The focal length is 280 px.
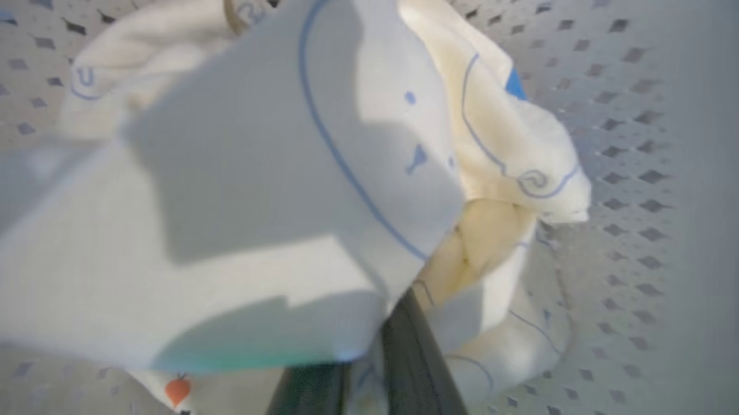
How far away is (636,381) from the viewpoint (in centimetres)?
10.2

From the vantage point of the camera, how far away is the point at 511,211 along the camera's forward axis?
0.119 meters

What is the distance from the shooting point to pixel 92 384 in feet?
0.470
